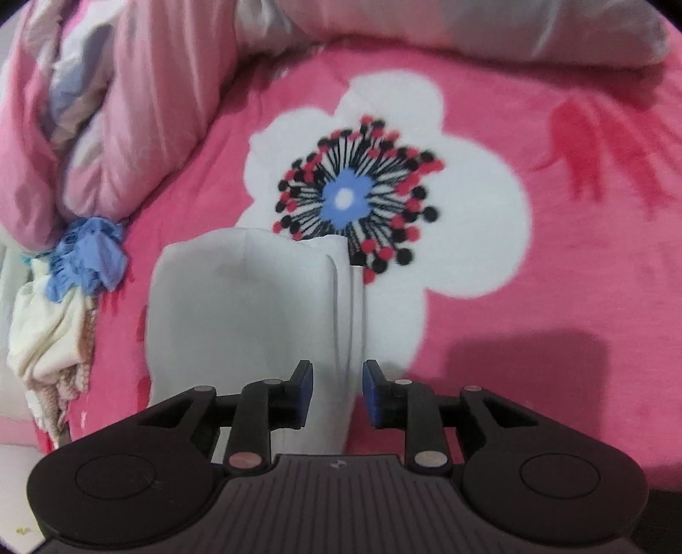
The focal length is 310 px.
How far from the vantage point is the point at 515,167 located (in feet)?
0.524

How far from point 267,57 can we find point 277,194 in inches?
7.94

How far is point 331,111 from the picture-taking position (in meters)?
0.239

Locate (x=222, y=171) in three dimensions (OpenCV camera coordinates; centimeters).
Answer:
(-12.6, -12.5, 29.2)

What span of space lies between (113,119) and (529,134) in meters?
0.408

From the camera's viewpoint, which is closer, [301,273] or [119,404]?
[301,273]

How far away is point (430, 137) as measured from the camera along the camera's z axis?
0.625ft

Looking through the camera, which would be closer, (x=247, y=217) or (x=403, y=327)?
(x=403, y=327)

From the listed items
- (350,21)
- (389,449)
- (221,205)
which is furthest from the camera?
(221,205)

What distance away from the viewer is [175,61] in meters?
0.209

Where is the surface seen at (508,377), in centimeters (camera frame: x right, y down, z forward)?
(8.5, 4.5, 14.3)

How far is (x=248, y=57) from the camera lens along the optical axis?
0.268 meters

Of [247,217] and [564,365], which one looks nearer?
[564,365]

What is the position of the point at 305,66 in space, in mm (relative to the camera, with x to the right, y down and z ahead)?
(-40, -238, 267)

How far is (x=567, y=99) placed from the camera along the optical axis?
144 mm

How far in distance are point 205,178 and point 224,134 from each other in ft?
0.183

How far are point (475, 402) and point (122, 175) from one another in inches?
16.53

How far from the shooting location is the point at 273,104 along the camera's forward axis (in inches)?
10.92

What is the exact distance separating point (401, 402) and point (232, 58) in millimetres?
346

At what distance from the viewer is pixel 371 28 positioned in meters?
0.194

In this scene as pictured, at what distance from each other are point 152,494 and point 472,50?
0.904 ft

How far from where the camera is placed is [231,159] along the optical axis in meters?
0.288

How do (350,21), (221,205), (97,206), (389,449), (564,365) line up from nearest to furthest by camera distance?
(564,365) → (389,449) → (350,21) → (221,205) → (97,206)
